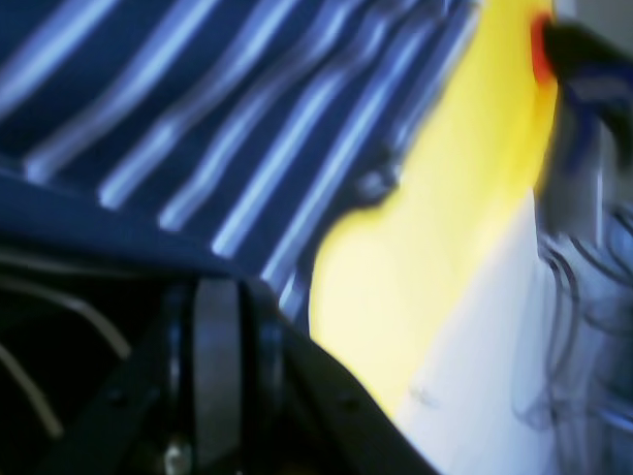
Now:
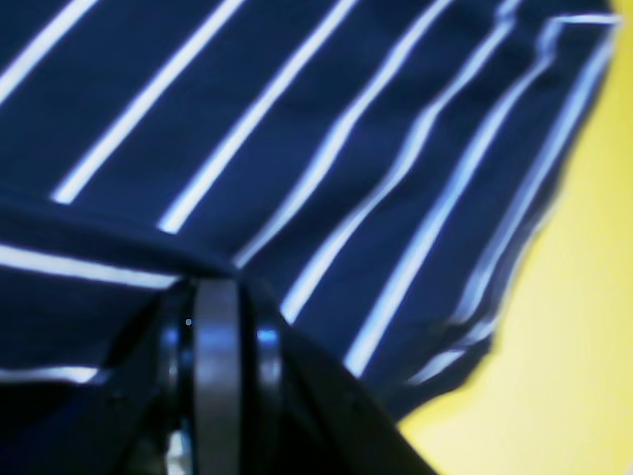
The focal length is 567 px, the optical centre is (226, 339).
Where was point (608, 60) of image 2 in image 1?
[474, 29]
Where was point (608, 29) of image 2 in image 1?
[477, 5]
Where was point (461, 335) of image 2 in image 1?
[375, 180]
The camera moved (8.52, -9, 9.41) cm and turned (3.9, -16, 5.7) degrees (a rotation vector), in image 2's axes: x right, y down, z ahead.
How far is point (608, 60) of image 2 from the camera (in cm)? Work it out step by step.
Match in image 1: (474, 29)
Lens distortion: small
Without the rotation = (474, 29) rotated by (-3.9, 16, -5.7) degrees = (642, -5)
Shift in y = -5 - 60 = -65 px
Pixels from centre = -5 - 339 = -344 px
Depth = (focal length * move down - pixels from centre * move ahead) / shift = (567 * (-9) - (-344) * 9.41) / (-65) = (-5103 - (-3237.04)) / (-65) = -1865.96 / (-65) = 28.7 cm
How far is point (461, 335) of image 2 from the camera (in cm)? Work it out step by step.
Match in image 1: (375, 180)
Lens distortion: small
Without the rotation = (375, 180) rotated by (-3.9, 16, -5.7) degrees = (540, 181)
Shift in y = 181 - 335 = -154 px
Pixels from centre = 181 - 339 = -158 px
Depth = (focal length * move down - pixels from centre * move ahead) / shift = (567 * (-9) - (-158) * 9.41) / (-154) = (-5103 - (-1486.78)) / (-154) = -3616.22 / (-154) = 23.5 cm
